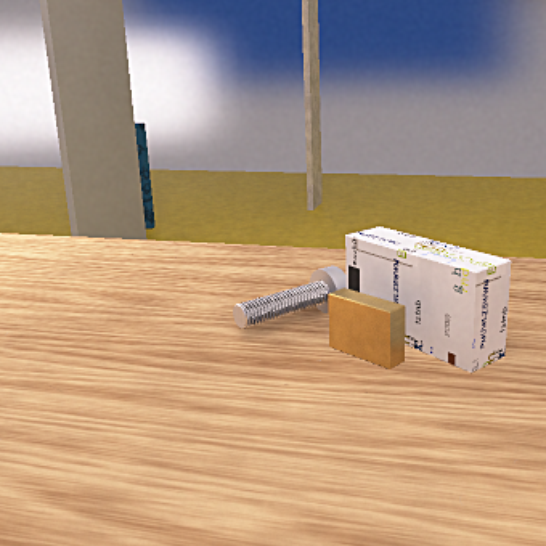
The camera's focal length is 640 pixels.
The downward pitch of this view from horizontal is 18°.
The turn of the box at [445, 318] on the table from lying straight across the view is 55°.
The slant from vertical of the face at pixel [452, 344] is 0°.
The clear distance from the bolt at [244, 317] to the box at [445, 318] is 0.6 centimetres.
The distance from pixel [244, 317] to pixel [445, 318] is 14.9 centimetres.
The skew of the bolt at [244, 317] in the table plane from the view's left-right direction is 35°.
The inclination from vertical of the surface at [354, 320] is 0°.
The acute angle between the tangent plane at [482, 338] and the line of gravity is 0°.
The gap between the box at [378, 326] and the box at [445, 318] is 2.1 centimetres.
